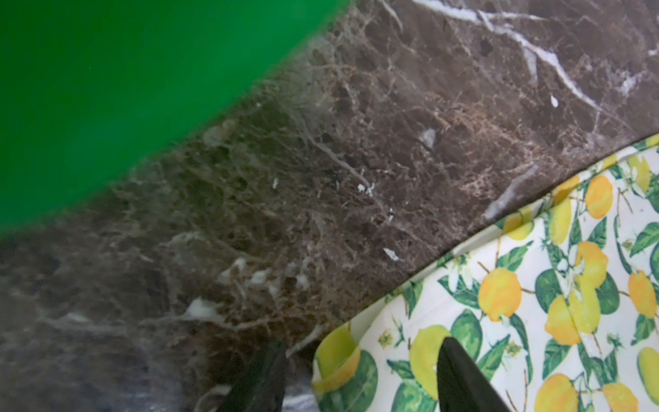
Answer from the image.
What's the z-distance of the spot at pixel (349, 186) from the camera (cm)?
11.6 cm.

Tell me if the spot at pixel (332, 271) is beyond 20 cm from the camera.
No.

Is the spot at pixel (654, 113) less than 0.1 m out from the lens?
No.

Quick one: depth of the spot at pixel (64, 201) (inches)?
3.7 in.

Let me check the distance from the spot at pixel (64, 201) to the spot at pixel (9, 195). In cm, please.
1.2 cm.

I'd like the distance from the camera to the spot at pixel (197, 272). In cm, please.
10.4 cm.

